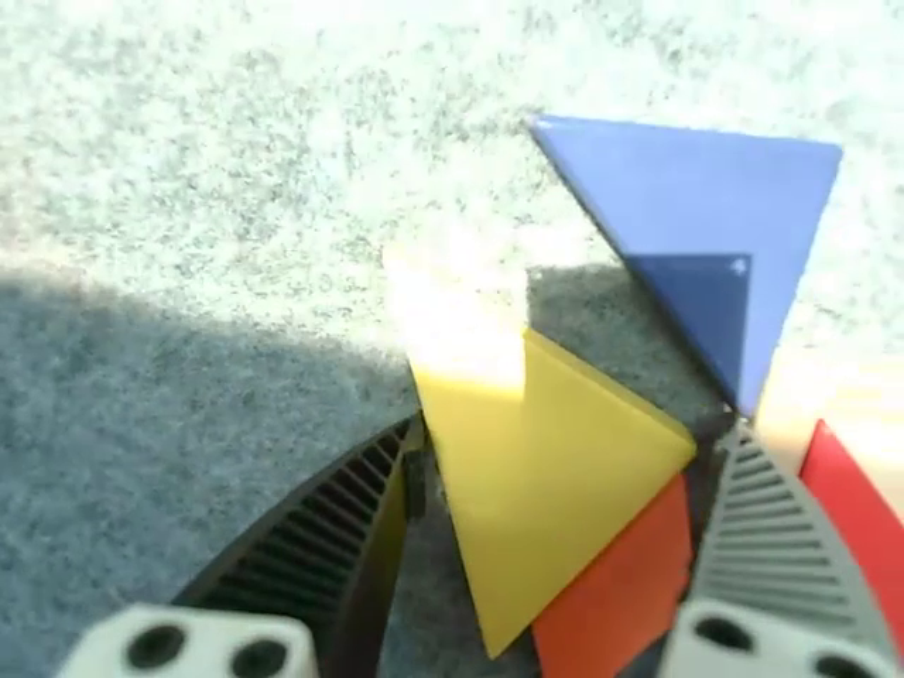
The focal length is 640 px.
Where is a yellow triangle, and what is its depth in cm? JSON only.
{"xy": [554, 455], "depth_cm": 12.0}
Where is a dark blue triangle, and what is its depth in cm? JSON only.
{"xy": [711, 215], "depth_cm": 10.3}
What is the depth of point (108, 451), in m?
0.130
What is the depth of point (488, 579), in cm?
13.2
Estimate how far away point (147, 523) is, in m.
0.137
